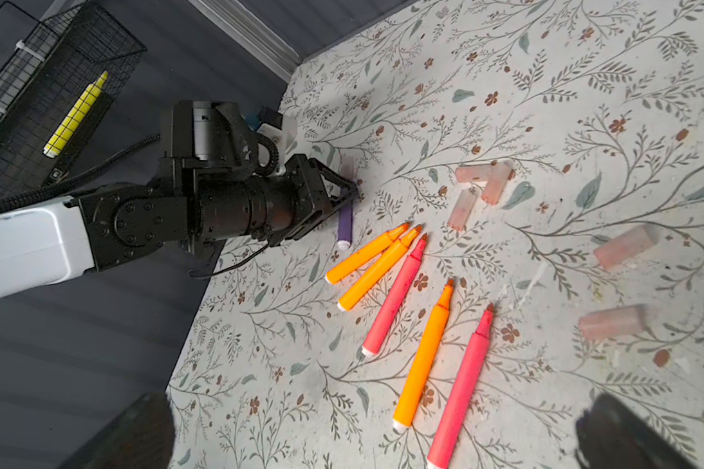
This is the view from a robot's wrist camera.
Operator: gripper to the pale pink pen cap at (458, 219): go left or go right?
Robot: right
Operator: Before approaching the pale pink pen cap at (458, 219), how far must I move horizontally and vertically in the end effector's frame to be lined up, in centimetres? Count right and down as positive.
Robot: [8.1, 13.7]
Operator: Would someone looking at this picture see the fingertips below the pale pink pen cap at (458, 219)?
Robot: yes
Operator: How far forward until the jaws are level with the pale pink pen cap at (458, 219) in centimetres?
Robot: 28.8
